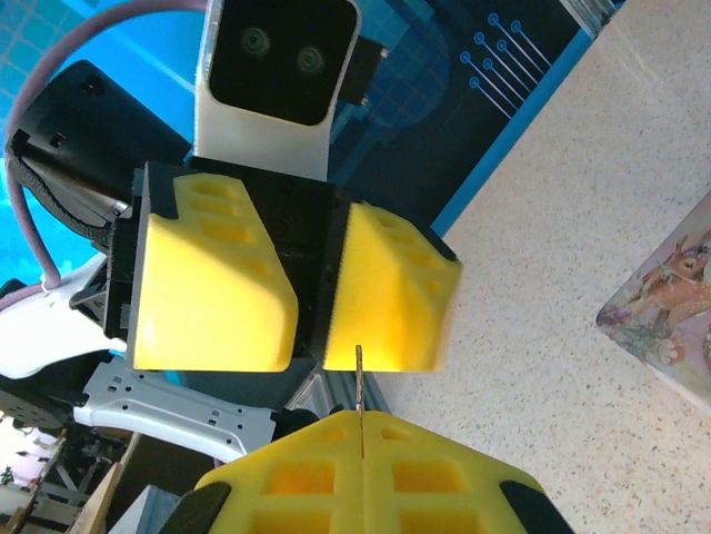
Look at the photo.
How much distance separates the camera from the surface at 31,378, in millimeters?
Approximately 393mm.
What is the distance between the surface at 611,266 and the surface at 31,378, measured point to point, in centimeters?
It's about 56.0cm.
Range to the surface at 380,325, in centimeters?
Maybe 11.6cm.
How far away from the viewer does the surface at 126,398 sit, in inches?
I'd estimate 17.0in.
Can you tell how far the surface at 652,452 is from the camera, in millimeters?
It's roughly 315mm from the lens.
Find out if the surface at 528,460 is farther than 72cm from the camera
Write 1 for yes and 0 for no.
0
